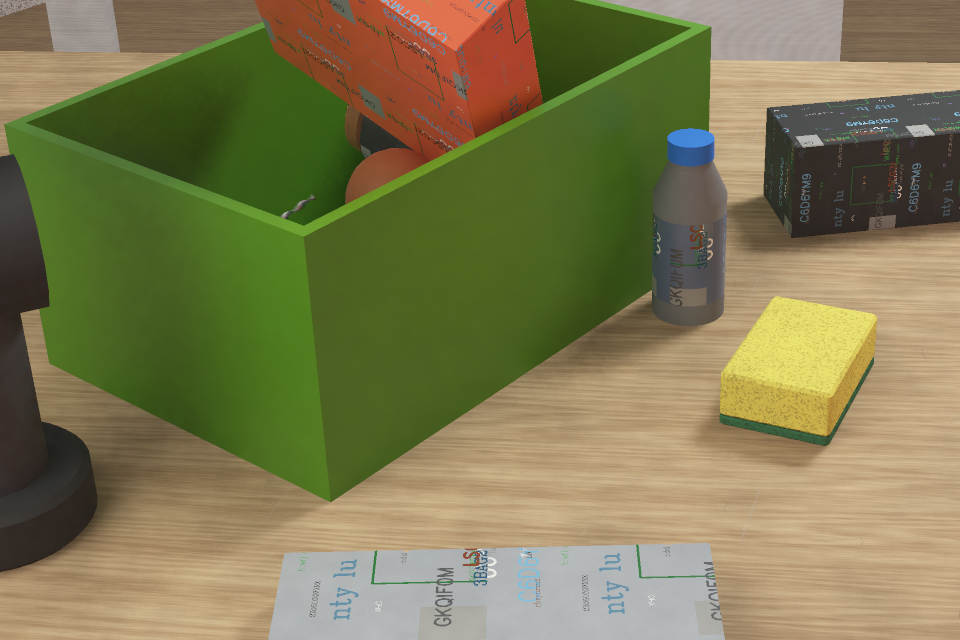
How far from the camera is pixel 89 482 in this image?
99.0 centimetres

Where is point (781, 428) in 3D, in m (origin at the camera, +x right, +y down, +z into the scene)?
(0.178, 0.064, 1.042)

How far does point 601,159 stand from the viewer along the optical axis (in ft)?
3.657

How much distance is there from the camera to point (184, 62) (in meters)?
1.157

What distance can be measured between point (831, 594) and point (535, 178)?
312 mm

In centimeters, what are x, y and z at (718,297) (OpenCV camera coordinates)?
(15.8, -1.5, 116.2)

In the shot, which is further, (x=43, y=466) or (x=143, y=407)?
(x=143, y=407)

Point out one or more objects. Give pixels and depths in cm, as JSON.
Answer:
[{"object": "bottle", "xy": [689, 233], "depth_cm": 113.0}]

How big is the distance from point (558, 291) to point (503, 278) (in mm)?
62

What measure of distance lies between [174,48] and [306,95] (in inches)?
100.77

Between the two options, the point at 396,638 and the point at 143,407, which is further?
the point at 143,407

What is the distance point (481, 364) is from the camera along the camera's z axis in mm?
1080

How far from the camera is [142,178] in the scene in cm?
99.8

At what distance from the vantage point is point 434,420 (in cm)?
105.9

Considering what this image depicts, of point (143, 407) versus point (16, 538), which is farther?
point (143, 407)

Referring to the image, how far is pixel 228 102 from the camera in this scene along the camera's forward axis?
119.8cm

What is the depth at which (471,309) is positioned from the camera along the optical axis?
1.055 meters

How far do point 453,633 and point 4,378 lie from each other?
28.0 centimetres
